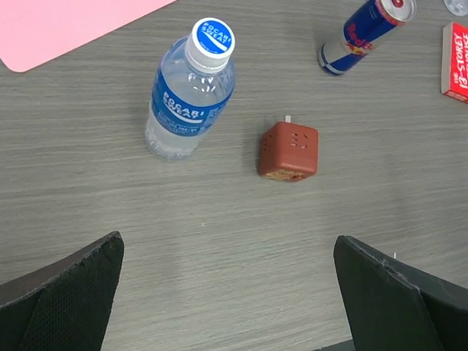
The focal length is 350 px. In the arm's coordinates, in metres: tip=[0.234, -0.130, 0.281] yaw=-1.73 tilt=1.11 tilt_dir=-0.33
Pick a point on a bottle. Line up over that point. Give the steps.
Bottle: at (194, 85)
Where the gripper would land: (157, 262)
Offset right in the picture ~ 0.001 m
Offset up in the picture ~ 0.123 m
Picture right, in the arm's axes = (cos(yaw), sin(yaw)) = (cos(-1.73), sin(-1.73)) = (-0.159, -0.987)
Picture up, in the arm's axes = (-sin(yaw), cos(yaw)) = (0.987, -0.159)
Move = offset right * picture right + offset up * picture up = 0.001 * (-0.159, -0.987) + 0.123 * (0.987, -0.159) = (0.121, -0.021) m
Target = tip + move = (0.234, -0.130) + (0.121, -0.021) = (0.355, -0.151) m
Distance to move = sqrt(0.121**2 + (-0.021)**2) = 0.123 m
Lined up to begin with (within 0.02 m)? 0.123 >= 0.02, so no
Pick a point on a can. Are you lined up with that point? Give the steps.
Can: at (392, 6)
Where the gripper would land: (157, 262)
Offset right in the picture ~ 0.231 m
Offset up in the picture ~ 0.283 m
Picture right, in the arm's axes = (cos(yaw), sin(yaw)) = (cos(-1.73), sin(-1.73)) = (-0.159, -0.987)
Picture up, in the arm's axes = (-sin(yaw), cos(yaw)) = (0.987, -0.159)
Move = offset right * picture right + offset up * picture up = 0.231 * (-0.159, -0.987) + 0.283 * (0.987, -0.159) = (0.243, -0.273) m
Target = tip + move = (0.234, -0.130) + (0.243, -0.273) = (0.477, -0.403) m
Distance to move = sqrt(0.243**2 + (-0.273)**2) = 0.365 m
Lined up (within 0.02 m)? 0.365 >= 0.02, so no
